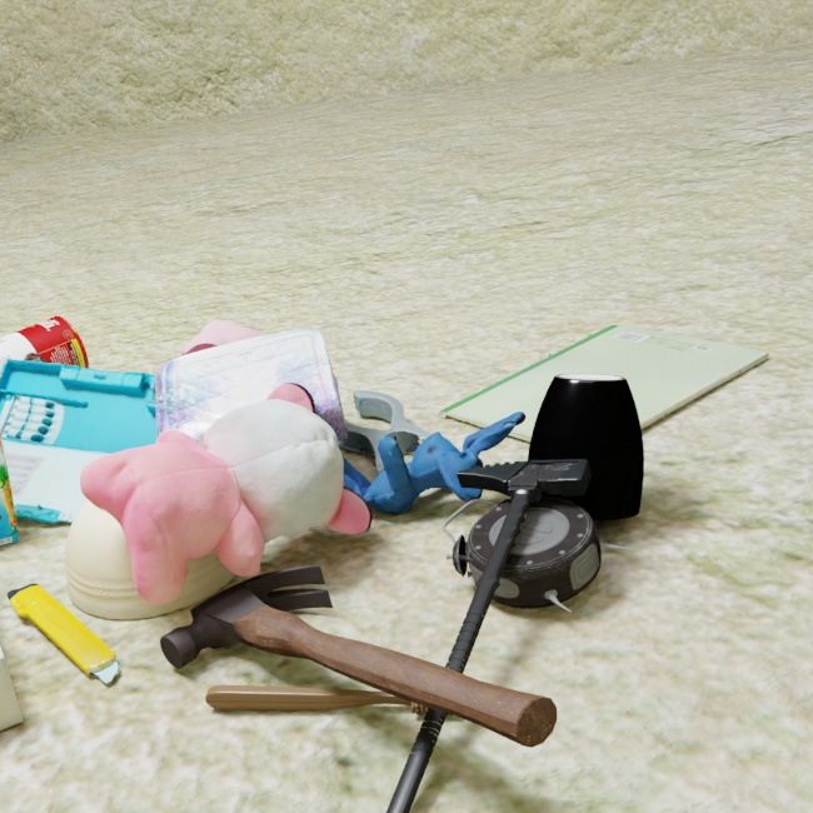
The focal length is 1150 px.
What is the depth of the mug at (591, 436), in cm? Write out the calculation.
Endpoints: (596, 375), (597, 520)
True size ≈ 11.0 cm
Apparent size = sqrt((597 - 596)^2 + (520 - 375)^2) = 145 px
Depth = focal length * true size / apparent size = 1150 * 11.0 / 145 = 87.2 cm
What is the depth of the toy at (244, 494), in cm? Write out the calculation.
Endpoints: (124, 539), (339, 452)
True size ≈ 17.4 cm
Apparent size = sqrt((339 - 124)^2 + (539 - 452)^2) = 232 px
Depth = focal length * true size / apparent size = 1150 * 17.4 / 232 = 86.2 cm
